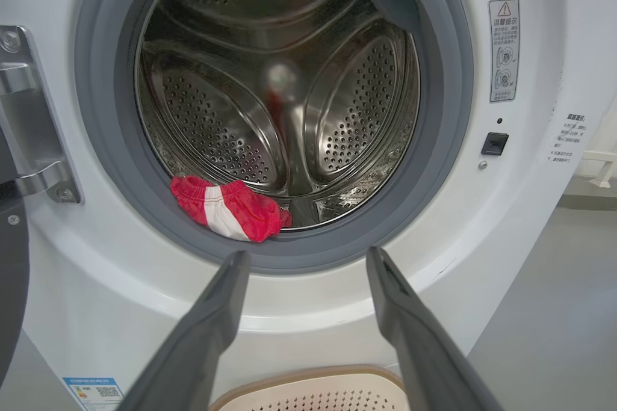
Input: What's your best estimate of how long the red garment @ (242, 216) is?
Output: about 5.1in
Input: Which one's nearer, the basket or the red garment @ (242, 216)?
Output: the red garment
Input: what depth is the washing machine at
Output: about 7.9in
